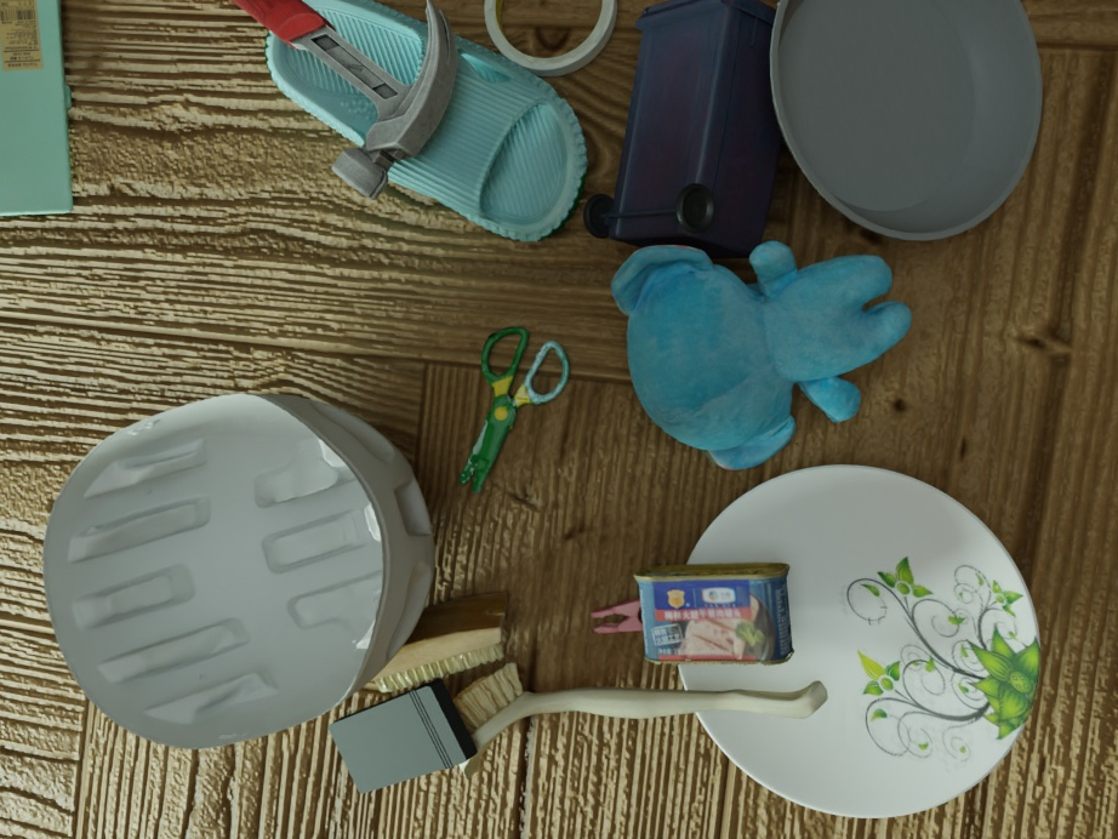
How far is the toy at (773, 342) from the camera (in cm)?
72.4
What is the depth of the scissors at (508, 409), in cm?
80.8
